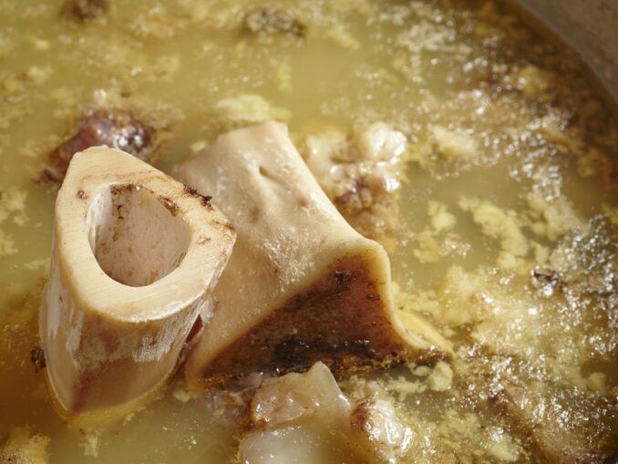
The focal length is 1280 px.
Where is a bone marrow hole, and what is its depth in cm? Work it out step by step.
Location: (136, 234)
Edges: (94, 198), (174, 268)
Size in pixels = √((174 − 94)² + (268 − 198)²) = 106 px
Physical size ≈ 2.8 cm
Depth = focal length × physical size / size in pixels = 1280 × 2.8 / 106 = 33.8 cm
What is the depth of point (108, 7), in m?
0.435
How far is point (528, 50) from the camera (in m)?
0.445
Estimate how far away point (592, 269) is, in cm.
38.8
